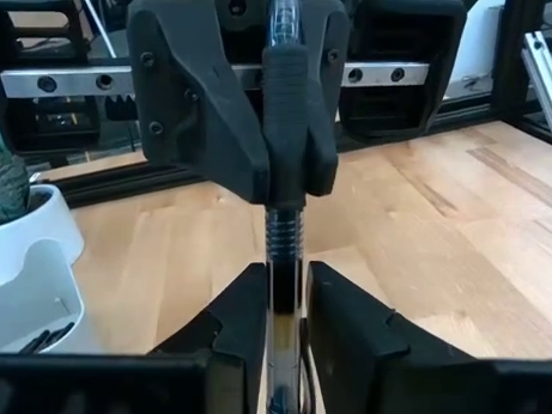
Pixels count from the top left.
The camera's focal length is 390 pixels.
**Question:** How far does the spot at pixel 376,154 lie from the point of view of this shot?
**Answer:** Estimated at 53.2 centimeters.

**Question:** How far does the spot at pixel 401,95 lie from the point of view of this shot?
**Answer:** Estimated at 18.6 centimeters.

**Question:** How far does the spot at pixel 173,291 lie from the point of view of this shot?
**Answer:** Estimated at 35.3 centimeters.

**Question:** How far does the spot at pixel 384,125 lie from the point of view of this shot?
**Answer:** Estimated at 18.6 centimeters.

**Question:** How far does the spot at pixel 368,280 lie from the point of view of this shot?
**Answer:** Estimated at 33.1 centimeters.

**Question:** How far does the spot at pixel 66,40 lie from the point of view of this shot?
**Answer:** Estimated at 14.4 centimeters.

